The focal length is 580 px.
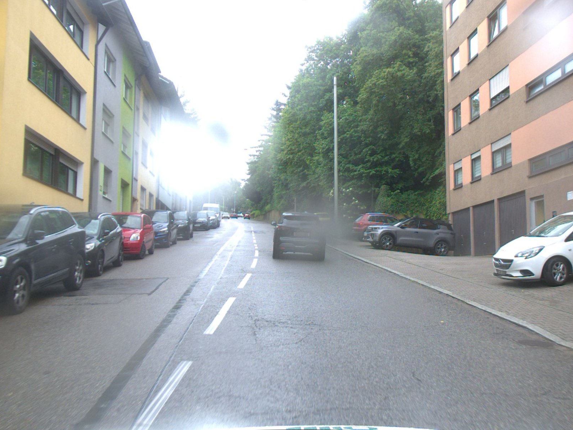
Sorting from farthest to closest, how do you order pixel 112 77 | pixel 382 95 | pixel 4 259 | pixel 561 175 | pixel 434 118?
1. pixel 434 118
2. pixel 382 95
3. pixel 112 77
4. pixel 561 175
5. pixel 4 259

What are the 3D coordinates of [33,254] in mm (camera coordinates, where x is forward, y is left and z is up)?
(9583, 4141, -615)

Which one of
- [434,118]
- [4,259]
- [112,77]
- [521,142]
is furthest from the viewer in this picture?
[434,118]

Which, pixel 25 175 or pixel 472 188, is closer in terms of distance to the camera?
pixel 25 175

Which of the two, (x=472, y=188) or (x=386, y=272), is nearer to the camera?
(x=386, y=272)

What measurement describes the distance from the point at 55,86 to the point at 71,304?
43.5 ft

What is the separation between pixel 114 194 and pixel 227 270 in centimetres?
1512

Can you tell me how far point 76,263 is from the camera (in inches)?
463

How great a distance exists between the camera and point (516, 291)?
11.9 metres

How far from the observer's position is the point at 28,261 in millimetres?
9319

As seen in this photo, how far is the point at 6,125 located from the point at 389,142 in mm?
26527

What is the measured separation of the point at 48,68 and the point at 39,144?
2679 mm

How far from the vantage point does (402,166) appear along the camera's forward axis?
4573cm

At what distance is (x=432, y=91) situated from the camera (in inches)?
1379

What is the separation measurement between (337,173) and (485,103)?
50.0 feet

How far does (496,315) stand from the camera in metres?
9.25

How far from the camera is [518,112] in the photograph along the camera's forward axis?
72.6ft

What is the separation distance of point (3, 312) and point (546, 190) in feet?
57.4

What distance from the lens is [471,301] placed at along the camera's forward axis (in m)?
10.6

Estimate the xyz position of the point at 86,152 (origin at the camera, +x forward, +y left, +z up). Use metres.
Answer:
(23.60, 8.07, 2.40)

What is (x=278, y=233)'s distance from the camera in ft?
62.6

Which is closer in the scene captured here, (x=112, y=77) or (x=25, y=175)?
(x=25, y=175)

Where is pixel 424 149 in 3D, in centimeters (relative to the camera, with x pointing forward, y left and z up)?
(3672, -880, 400)
